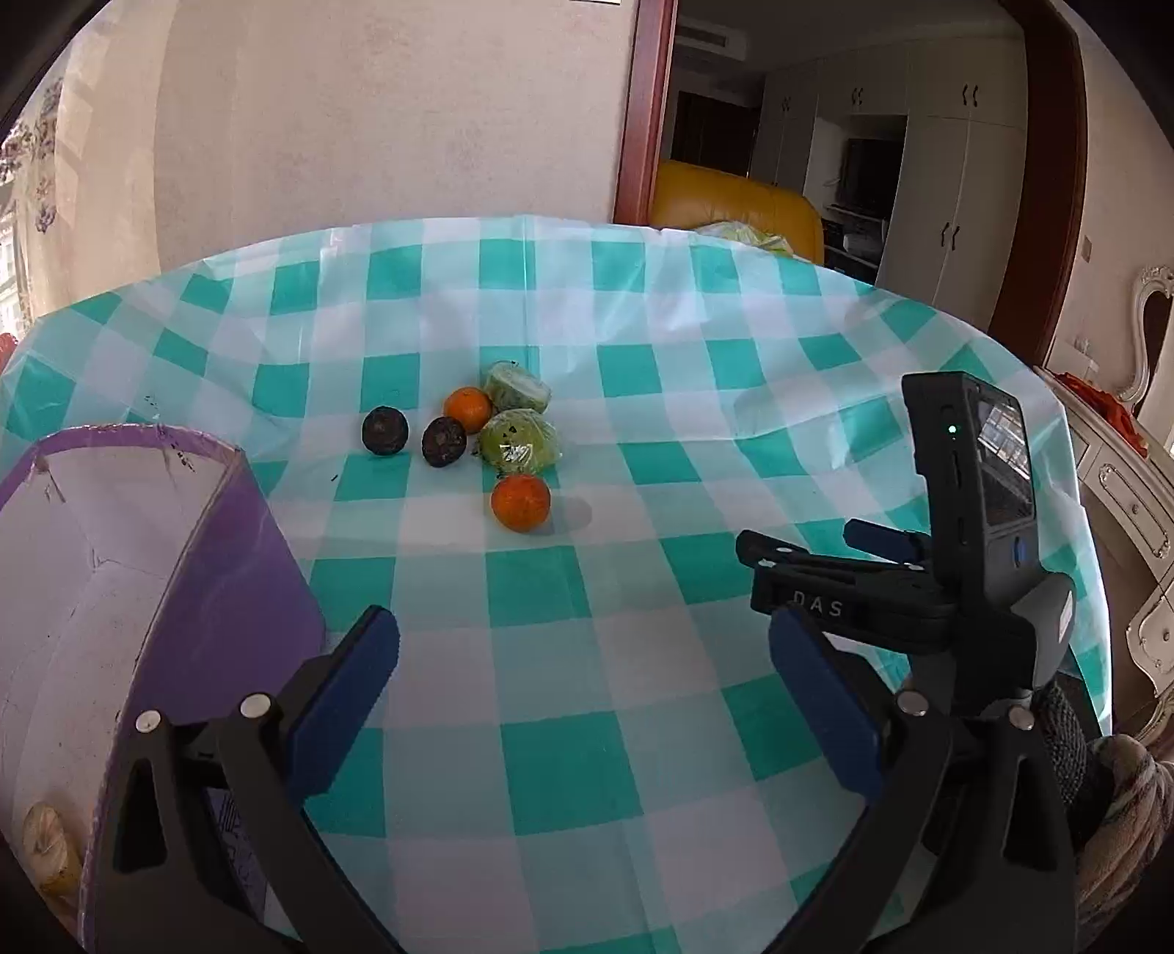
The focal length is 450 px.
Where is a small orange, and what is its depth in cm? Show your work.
Location: (519, 501)
Edges: (491, 503), (550, 503)
Apparent size = 550 - 491 = 59 px
Real size ≈ 3.7 cm
Depth = focal length · real size / apparent size = 450 · 3.7 / 59 = 28.2 cm
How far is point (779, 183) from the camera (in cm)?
273.5
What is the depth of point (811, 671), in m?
0.083
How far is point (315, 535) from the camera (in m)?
0.269
